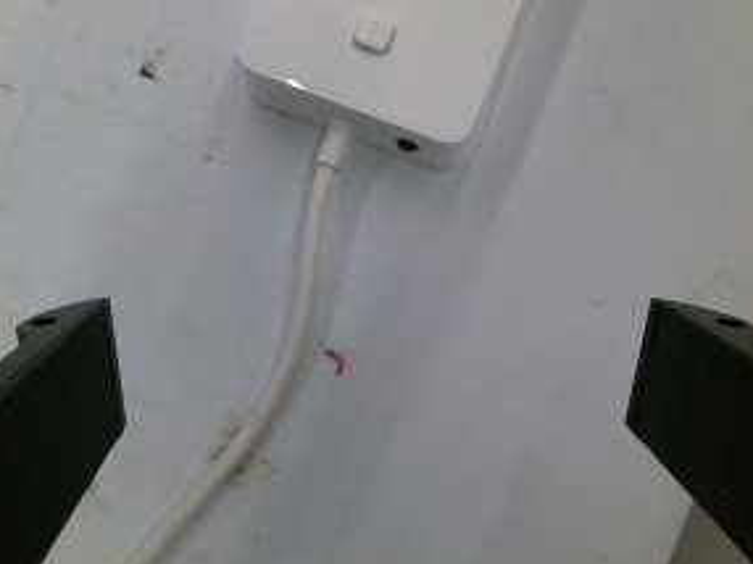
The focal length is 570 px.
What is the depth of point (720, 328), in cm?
8.7
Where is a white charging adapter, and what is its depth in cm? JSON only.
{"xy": [383, 64], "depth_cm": 19.4}
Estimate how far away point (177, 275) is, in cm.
22.4
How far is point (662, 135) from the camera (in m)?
0.218
